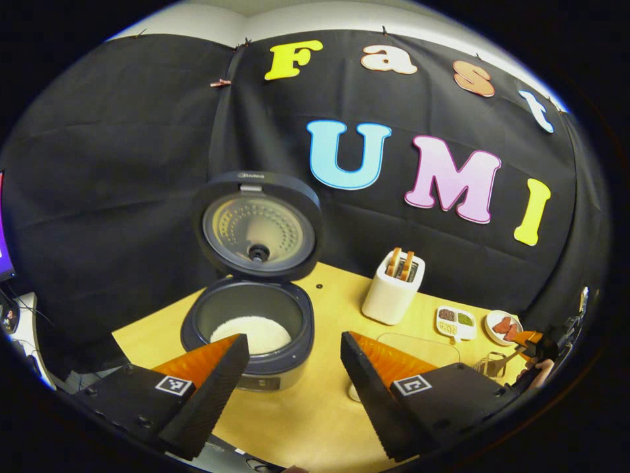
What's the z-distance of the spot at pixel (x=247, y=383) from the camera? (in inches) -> Approximately 9.5 inches.
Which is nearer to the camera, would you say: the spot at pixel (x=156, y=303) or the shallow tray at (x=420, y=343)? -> It's the shallow tray at (x=420, y=343).
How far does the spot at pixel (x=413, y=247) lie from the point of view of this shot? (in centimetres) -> 74.0 centimetres.
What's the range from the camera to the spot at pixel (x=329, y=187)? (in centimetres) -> Depth: 81.0 centimetres.
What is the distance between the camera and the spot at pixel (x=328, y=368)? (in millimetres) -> 375 millimetres or so.
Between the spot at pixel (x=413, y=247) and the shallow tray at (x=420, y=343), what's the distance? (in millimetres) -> approx 409 millimetres
